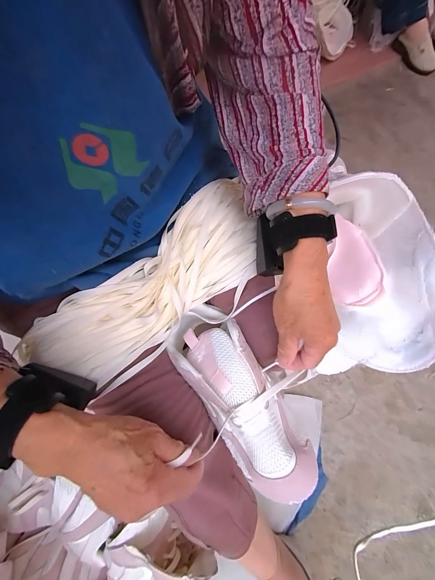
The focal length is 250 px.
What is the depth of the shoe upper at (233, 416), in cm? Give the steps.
Endpoints: (192, 308), (312, 493)
Real size ≈ 27.0 cm
Apparent size = √((312 - 192)² + (493 - 308)²) = 221 px
Distance = focal length × real size / apparent size = 250 × 27.0 / 221 = 30.5 cm
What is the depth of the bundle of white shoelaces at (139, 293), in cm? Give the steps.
Endpoints: (19, 361), (240, 182)
Real size ≈ 35.0 cm
Apparent size = √((240 - 19)² + (361 - 182)²) = 284 px
Distance = focal length × real size / apparent size = 250 × 35.0 / 284 = 30.8 cm
